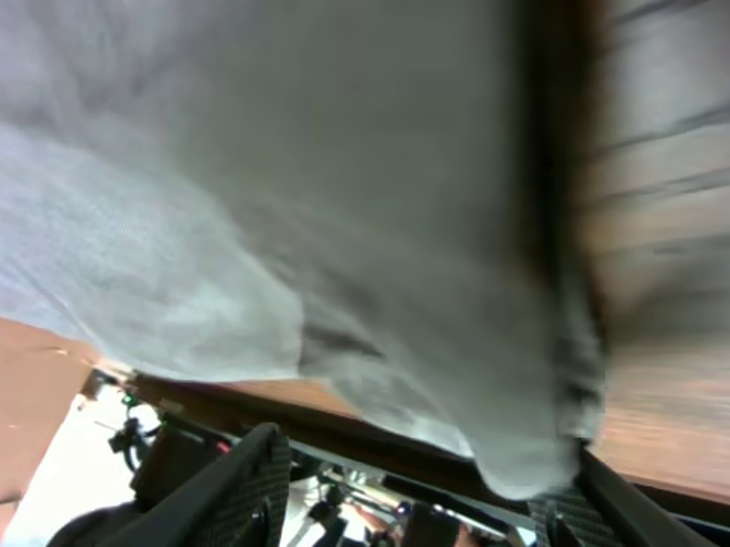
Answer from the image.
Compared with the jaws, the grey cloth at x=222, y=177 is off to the left.
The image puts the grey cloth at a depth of 0.073 m.
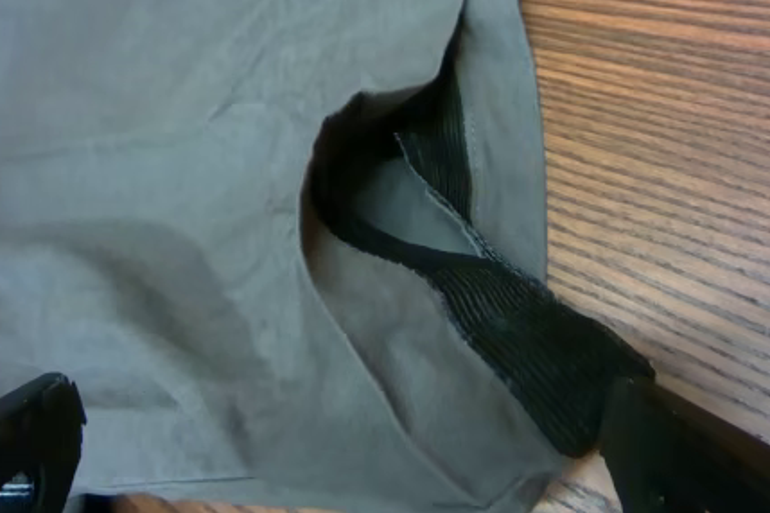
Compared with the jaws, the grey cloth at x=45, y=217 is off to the left.
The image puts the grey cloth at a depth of 0.262 m.
